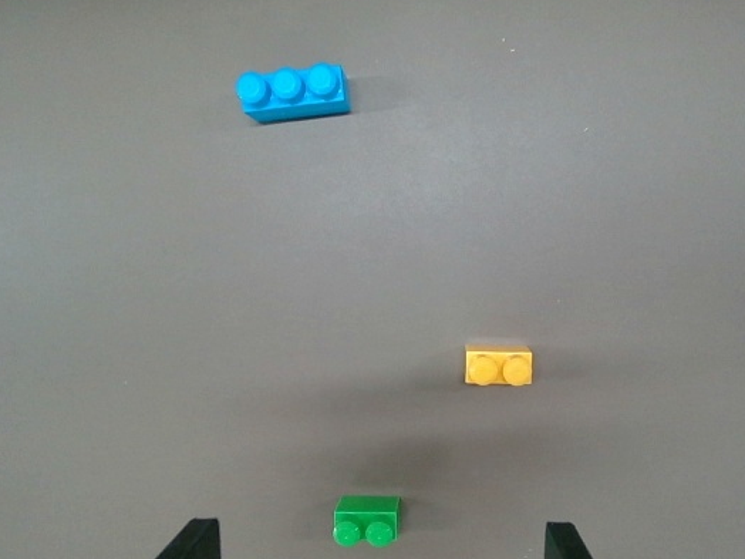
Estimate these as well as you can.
Accounting for perspective, the smaller of the blue brick at (x=287, y=93) and the yellow block at (x=489, y=363) is the yellow block.
To reach the green brick at (x=368, y=518), the yellow block at (x=489, y=363) would have to move horizontally in the image, toward the left.
The yellow block at (x=489, y=363) lies, in relation to the blue brick at (x=287, y=93), on the right side of it in the image.
Considering only the image's vertical axis, the way the yellow block at (x=489, y=363) lies from the green brick at (x=368, y=518) is up.
Vertical direction of the green brick at (x=368, y=518) from the blue brick at (x=287, y=93) in the frame: down
